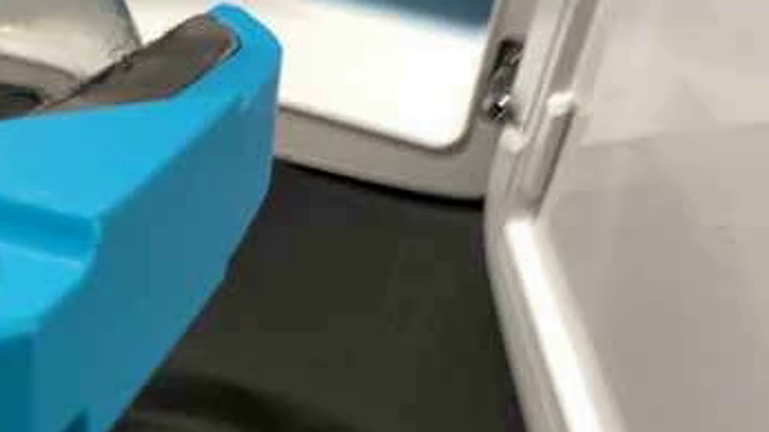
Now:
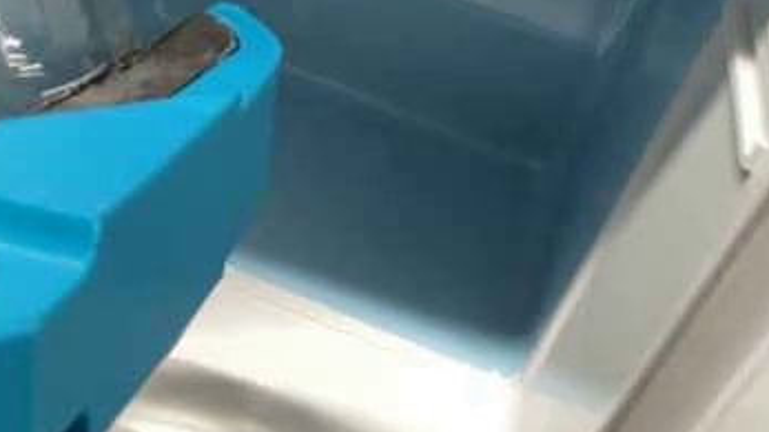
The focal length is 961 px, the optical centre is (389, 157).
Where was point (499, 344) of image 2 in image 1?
[467, 24]
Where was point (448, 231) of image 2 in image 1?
out of view
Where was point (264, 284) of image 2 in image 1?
out of view
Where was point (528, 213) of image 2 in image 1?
out of view
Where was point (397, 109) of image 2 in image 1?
out of view
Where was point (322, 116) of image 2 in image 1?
out of view
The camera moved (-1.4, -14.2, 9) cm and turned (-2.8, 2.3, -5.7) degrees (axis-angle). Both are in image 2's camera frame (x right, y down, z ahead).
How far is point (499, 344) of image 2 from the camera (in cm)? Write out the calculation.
Match in image 1: (467, 24)
Lens distortion: small
With the camera's turn undone = (467, 24) rotated by (2.8, -2.3, 5.7) degrees = (444, -17)
Disparity in y = -17 - 344 = -361 px
Pixels from centre = -17 - 157 = -174 px
Depth = (focal length · move down - pixels from centre · move ahead) / disparity = (961 · (-14.2) - (-174) · 9) / (-361) = (-13646.2 - (-1566)) / (-361) = -12080.2 / (-361) = 33.5 cm
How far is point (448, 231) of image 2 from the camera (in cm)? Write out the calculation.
Match in image 1: out of view, so can't triangulate
Estimated depth ≈ 37.6 cm
